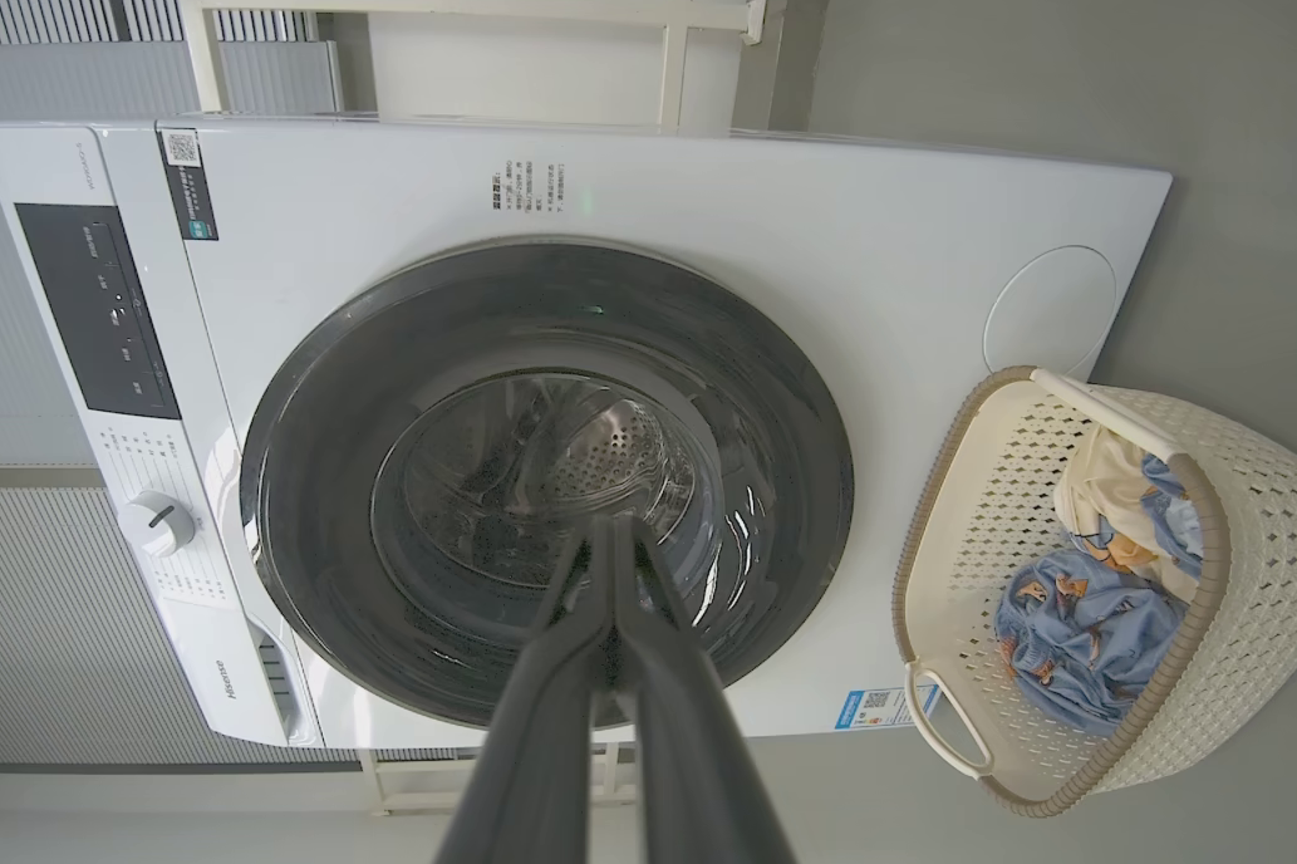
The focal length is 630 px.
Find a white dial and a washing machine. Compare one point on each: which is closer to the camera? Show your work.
White dial: at (157, 523), depth ~ 47.7 cm
Washing machine: at (430, 337), depth ~ 37.8 cm
Depths: 37.8 < 47.7
Answer: washing machine
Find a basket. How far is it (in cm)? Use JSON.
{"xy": [1283, 525], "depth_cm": 29.0}
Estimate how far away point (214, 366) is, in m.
0.420
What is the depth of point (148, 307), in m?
0.399
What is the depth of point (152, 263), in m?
0.385
